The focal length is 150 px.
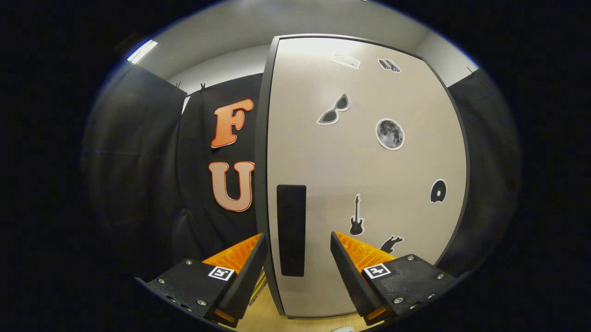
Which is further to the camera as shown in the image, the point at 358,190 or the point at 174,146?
the point at 174,146

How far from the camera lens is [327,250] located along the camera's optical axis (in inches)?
6.17

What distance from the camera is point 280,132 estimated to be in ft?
0.545

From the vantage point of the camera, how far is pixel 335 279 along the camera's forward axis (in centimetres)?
15.4

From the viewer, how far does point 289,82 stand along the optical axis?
0.551ft

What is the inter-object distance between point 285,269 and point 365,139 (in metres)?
0.206

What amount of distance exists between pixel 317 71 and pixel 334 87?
4.2 centimetres

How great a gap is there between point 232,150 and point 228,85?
53.2 centimetres

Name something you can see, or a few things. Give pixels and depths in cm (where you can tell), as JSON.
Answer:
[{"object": "booth cloth", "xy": [138, 184]}, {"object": "door", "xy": [369, 175], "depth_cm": 15.7}]

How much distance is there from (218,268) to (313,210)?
118 millimetres

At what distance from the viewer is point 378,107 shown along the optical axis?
15.7 centimetres

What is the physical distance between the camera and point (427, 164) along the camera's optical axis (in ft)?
0.486

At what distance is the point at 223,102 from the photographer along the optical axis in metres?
0.729

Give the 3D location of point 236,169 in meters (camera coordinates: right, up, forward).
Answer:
(-0.290, 0.012, 0.661)

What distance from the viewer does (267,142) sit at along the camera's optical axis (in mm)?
167

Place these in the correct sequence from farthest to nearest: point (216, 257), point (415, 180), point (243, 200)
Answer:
1. point (243, 200)
2. point (415, 180)
3. point (216, 257)

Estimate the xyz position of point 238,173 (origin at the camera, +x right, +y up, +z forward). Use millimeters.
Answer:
(-284, -6, 663)

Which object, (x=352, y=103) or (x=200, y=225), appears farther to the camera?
(x=200, y=225)
